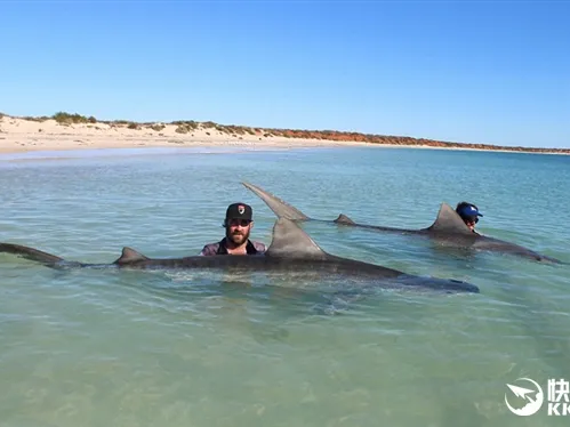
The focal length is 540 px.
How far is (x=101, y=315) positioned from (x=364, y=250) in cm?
568

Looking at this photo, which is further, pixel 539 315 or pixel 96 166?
pixel 96 166

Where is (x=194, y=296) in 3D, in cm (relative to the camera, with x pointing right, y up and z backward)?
(-114, -104, -682)

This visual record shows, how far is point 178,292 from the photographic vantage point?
691 centimetres

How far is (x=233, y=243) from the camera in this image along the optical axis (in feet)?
25.2

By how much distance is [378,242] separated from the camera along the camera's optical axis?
11084mm

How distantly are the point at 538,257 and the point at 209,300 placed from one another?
244 inches

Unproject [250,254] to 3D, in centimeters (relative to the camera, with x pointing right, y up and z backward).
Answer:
(-49, -58, -774)

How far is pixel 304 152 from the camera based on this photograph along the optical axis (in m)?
58.9

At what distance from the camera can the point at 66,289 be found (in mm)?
6957

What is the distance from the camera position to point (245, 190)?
21353 millimetres

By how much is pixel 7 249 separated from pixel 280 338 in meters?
4.79

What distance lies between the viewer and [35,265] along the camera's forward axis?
25.8ft

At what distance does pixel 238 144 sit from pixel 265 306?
190 ft

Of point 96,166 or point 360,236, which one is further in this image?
point 96,166

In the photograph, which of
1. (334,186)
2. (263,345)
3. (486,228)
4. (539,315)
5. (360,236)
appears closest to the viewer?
(263,345)

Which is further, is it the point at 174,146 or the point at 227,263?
the point at 174,146

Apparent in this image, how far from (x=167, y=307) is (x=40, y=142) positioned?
111 feet

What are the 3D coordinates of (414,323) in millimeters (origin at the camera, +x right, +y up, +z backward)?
(1463, -1249, -6117)

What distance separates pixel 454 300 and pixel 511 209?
13456mm

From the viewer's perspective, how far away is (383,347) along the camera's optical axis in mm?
5444

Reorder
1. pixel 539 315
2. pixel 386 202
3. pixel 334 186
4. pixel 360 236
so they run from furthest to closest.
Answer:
pixel 334 186 → pixel 386 202 → pixel 360 236 → pixel 539 315

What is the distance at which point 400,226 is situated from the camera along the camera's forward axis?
47.6 feet
